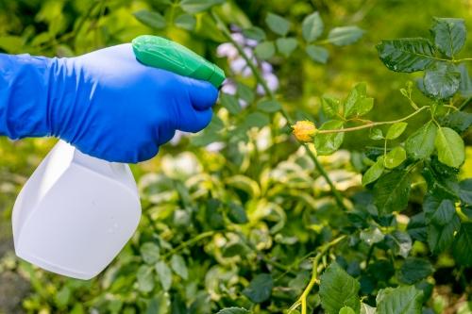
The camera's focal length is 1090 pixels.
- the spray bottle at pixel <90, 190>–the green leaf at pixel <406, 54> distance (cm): 30.9
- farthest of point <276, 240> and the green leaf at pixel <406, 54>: point <276, 240>
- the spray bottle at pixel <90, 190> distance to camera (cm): 98.0
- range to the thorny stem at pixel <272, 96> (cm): 118.1
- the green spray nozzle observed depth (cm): 96.7
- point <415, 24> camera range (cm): 175.1
